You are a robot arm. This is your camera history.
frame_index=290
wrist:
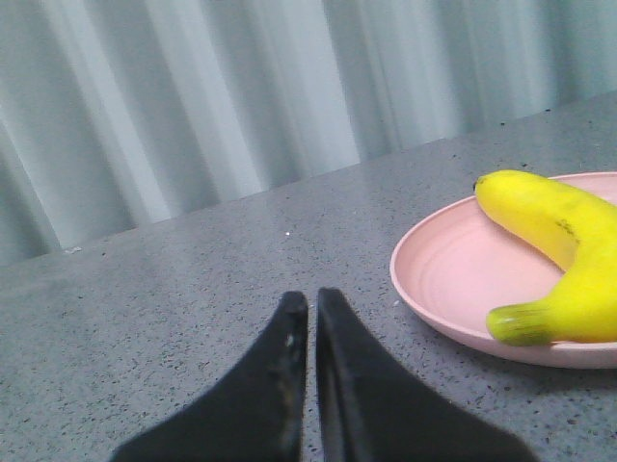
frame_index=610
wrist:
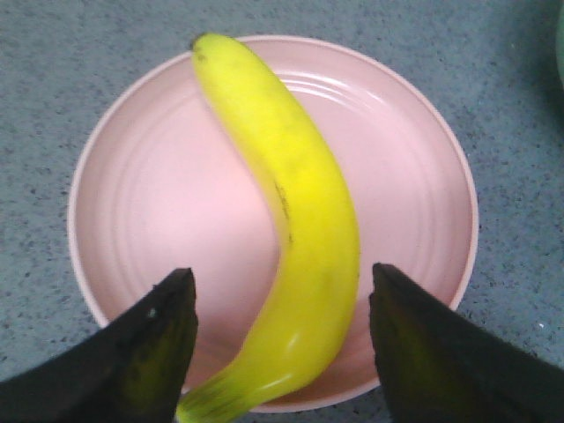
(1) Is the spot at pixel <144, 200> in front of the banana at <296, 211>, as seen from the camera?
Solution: nope
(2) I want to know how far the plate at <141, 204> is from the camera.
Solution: 23.1 cm
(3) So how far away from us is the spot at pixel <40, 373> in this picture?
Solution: 6.4 cm
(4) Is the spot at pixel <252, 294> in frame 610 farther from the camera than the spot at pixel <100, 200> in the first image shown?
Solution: nope
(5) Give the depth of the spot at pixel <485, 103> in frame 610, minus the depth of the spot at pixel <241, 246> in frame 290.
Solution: -23.0 cm
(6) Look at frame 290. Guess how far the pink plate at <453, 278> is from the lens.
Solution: 32.0 cm
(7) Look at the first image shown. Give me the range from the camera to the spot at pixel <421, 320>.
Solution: 29.4 cm
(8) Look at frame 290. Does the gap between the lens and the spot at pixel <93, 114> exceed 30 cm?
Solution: yep
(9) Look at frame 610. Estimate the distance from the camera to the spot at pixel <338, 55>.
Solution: 26.8 cm
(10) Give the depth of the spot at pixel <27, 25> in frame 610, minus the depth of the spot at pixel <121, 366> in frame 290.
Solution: -6.4 cm
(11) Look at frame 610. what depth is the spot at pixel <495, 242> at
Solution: 24.3 cm
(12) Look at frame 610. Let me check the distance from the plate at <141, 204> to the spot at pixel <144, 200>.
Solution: 0.3 cm
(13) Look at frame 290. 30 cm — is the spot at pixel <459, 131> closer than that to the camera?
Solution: nope
